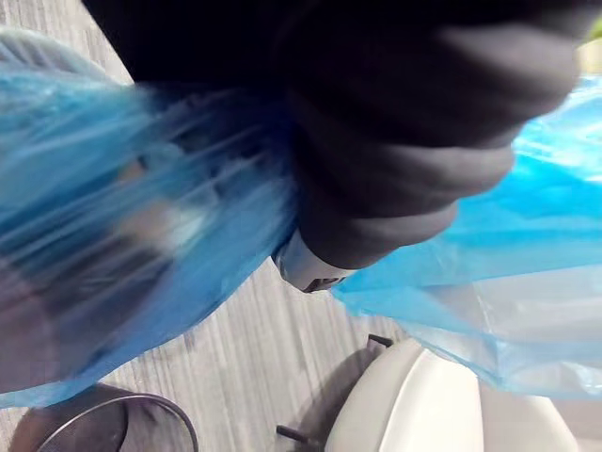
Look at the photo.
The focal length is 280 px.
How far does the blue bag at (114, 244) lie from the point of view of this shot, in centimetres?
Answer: It's roughly 6.3 centimetres from the lens.
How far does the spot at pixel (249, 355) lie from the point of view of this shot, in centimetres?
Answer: It's roughly 74.9 centimetres from the lens.
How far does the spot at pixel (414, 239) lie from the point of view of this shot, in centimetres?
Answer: It's roughly 6.7 centimetres from the lens.
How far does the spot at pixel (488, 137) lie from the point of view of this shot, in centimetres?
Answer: It's roughly 4.7 centimetres from the lens.
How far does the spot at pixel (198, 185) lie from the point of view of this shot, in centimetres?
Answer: It's roughly 7.0 centimetres from the lens.
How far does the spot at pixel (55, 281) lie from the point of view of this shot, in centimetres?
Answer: It's roughly 8.0 centimetres from the lens.
